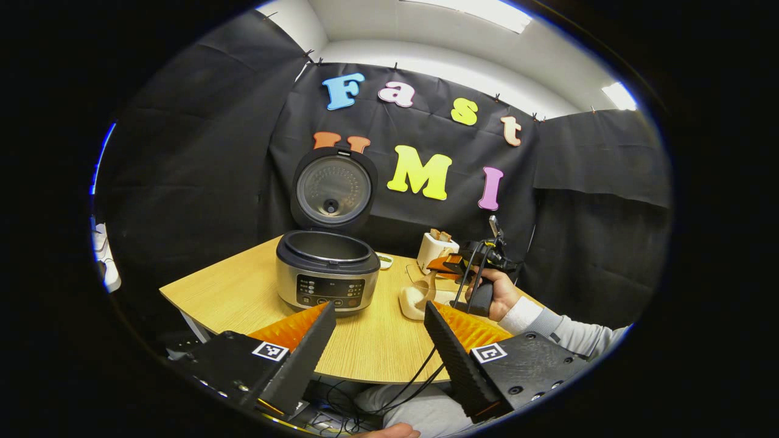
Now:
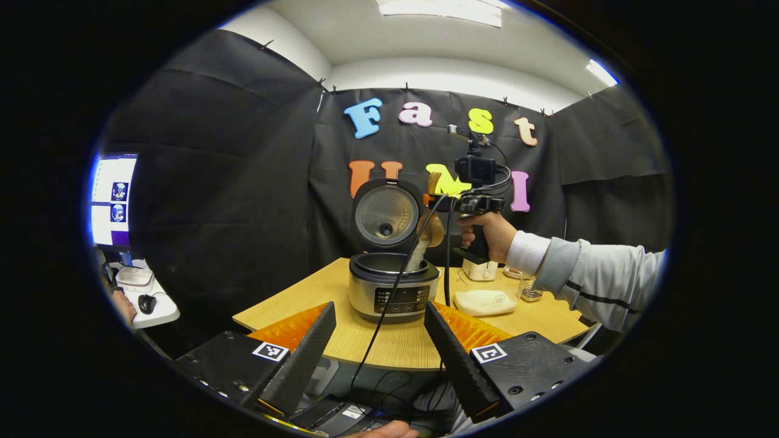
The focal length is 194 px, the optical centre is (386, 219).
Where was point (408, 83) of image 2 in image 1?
[398, 63]
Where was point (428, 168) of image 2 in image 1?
[397, 149]
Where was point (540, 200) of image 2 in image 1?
[509, 201]
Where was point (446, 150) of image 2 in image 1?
[420, 134]
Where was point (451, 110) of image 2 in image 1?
[436, 96]
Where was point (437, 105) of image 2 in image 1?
[422, 89]
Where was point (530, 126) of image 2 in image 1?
[517, 127]
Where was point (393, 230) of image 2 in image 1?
[339, 207]
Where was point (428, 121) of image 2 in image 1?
[408, 103]
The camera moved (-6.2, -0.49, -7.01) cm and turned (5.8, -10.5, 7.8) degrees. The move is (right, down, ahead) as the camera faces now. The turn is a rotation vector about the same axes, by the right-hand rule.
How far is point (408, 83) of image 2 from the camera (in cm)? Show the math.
Same point in image 1: (398, 63)
Lens distortion: too large to triangulate
Estimated depth: about 112.3 cm
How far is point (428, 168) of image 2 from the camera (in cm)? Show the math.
Same point in image 1: (397, 149)
Lens distortion: too large to triangulate
Estimated depth: about 109.3 cm
